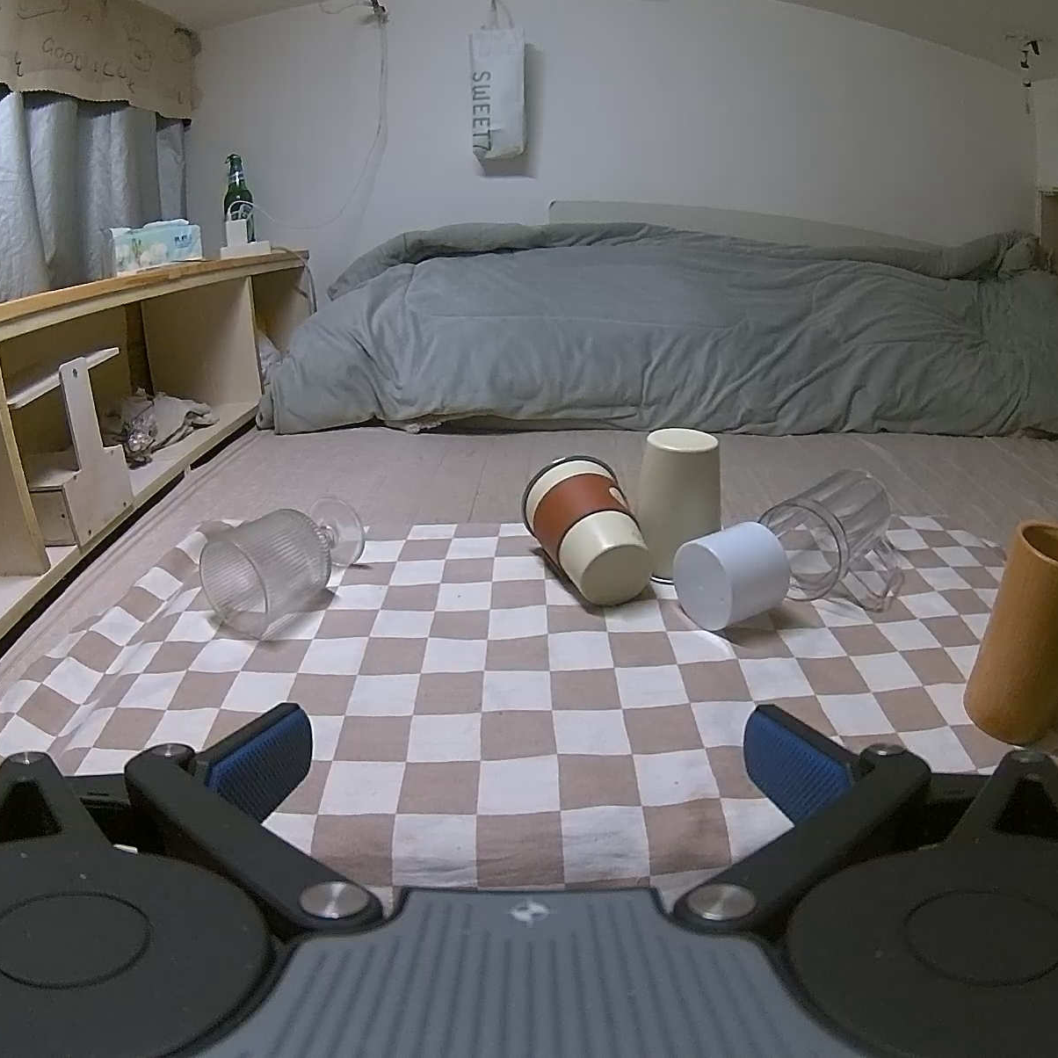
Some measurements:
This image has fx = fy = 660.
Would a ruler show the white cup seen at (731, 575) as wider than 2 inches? yep
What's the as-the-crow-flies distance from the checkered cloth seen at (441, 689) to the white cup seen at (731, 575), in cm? 19.4 centimeters
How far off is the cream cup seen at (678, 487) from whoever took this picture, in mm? 475 millimeters
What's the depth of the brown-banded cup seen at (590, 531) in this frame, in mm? 456 millimeters
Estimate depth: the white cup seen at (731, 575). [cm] 40.3 centimeters
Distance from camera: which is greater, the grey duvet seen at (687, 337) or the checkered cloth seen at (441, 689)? the grey duvet
